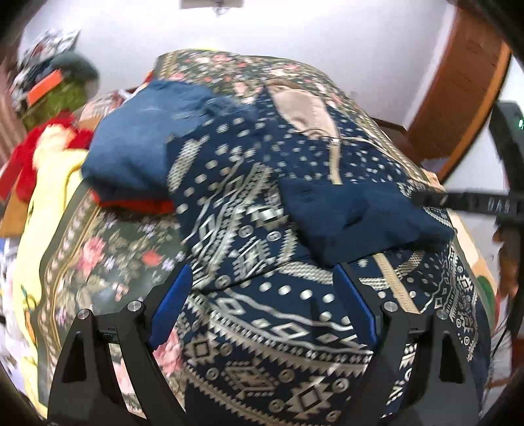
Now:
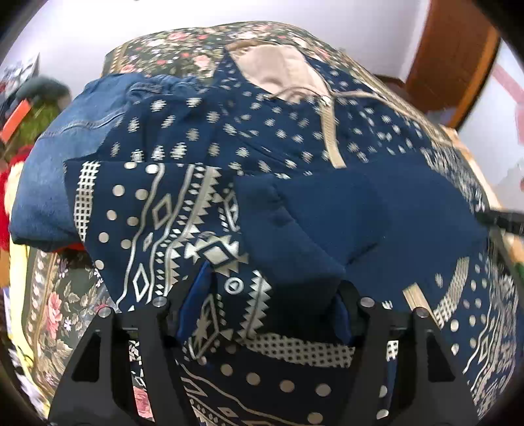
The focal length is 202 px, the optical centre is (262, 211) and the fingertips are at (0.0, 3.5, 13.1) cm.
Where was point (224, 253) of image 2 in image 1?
[273, 214]
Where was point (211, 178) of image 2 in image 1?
[268, 172]
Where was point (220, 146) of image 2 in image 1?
[270, 157]
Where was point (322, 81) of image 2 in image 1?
[335, 126]
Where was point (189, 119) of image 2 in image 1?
[255, 135]
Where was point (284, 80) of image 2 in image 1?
[309, 121]
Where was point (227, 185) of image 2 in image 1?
[274, 180]
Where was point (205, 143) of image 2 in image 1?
[262, 153]
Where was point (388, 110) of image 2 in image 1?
[378, 153]
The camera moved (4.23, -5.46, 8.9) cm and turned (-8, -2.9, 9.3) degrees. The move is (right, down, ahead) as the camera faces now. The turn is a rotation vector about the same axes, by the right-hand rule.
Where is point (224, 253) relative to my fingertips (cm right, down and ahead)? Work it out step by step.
Same point in image 1: (273, 214)
Lens distortion: small
With the camera's turn undone = (273, 214) rotated by (8, 2.9, -9.3) degrees = (281, 183)
Disparity in y = 183 − 253 = -70 px
Pixels from centre = 183 − 211 = -28 px
Depth = (focal length × move down − pixels from centre × move ahead) ÷ disparity = (202 × (-5.46) − (-28) × 8.9) ÷ (-70) = (-1102.92 − (-249.2)) ÷ (-70) = -853.72 ÷ (-70) = 12.2 cm
Right of the camera = (x − centre x) × depth ÷ focal length = (224 − 262) × 12.2 ÷ 202 = -2.3 cm
Down from the camera = (y − centre y) × depth ÷ focal length = (253 − 211) × 12.2 ÷ 202 = 2.5 cm
From the fingertips = (right, down, depth) − fingertips = (-2.3, 2.5, 12.2) − (0.0, 3.5, 13.1) = (-2.3, -1.0, -0.9) cm
Between the fingers? maybe
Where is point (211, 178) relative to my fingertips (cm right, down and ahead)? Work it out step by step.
Same point in image 1: (268, 172)
Lens distortion: small
With the camera's turn undone = (268, 172) rotated by (8, 2.9, -9.3) degrees = (270, 140)
Disparity in x = 270 − 211 = 59 px
Pixels from centre = 270 − 262 = 8 px
Depth = (focal length × move right − pixels from centre × move ahead) ÷ disparity = (202 × 4.23 − 8 × 8.9) ÷ 59 = (854.46 − 71.2) ÷ 59 = 783.26 ÷ 59 = 13.3 cm
Right of the camera = (x − centre x) × depth ÷ focal length = (211 − 262) × 13.3 ÷ 202 = -3.4 cm
Down from the camera = (y − centre y) × depth ÷ focal length = (178 − 211) × 13.3 ÷ 202 = -2.2 cm
From the fingertips = (right, down, depth) − fingertips = (-3.4, -2.2, 13.3) − (0.0, 3.5, 13.1) = (-3.4, -5.7, 0.2) cm
Between the fingers? no
